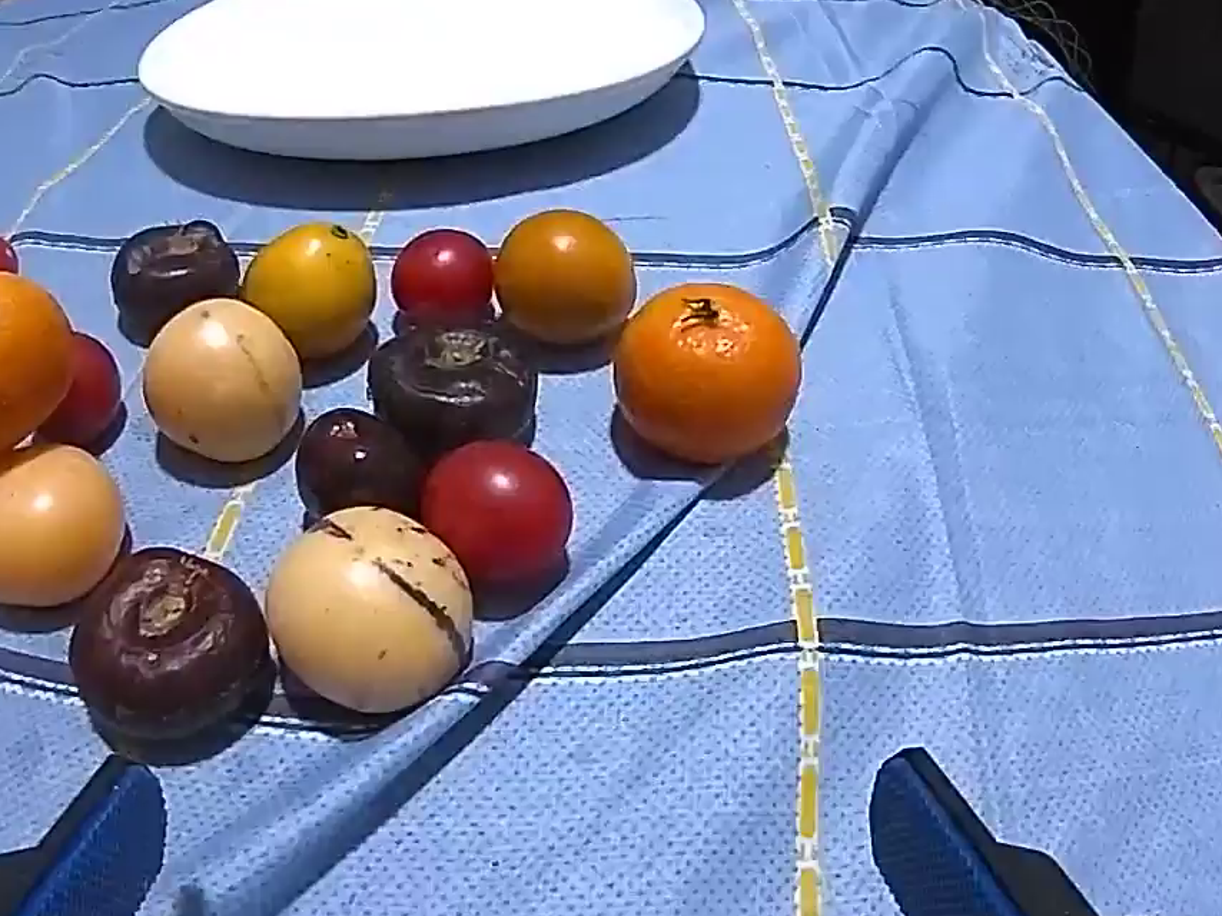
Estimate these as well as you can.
* **more distant: the tangerine at <710, 361> or the dark fruit at <169, 646>:** The tangerine
